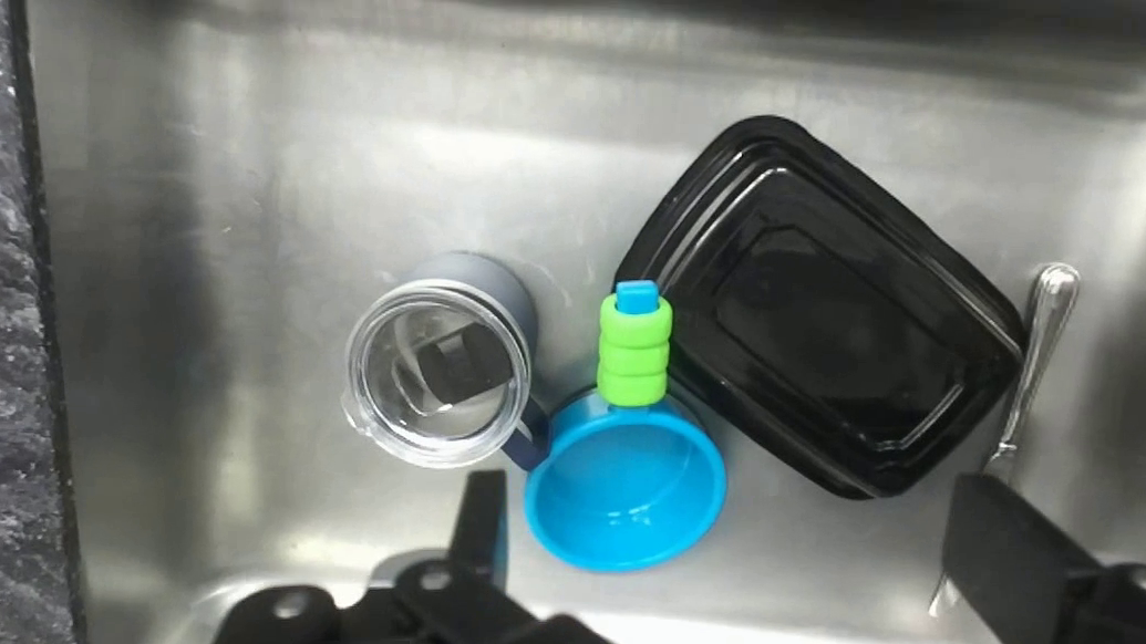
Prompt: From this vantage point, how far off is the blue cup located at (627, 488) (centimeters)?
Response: 51.7 centimeters

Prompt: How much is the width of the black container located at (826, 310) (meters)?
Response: 0.145 meters

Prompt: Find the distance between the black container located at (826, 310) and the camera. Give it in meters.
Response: 0.431 meters

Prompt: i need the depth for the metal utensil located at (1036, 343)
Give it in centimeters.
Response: 45.9 centimeters

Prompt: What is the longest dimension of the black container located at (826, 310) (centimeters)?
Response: 21.5 centimeters

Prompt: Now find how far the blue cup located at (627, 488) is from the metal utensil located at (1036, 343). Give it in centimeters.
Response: 25.1 centimeters

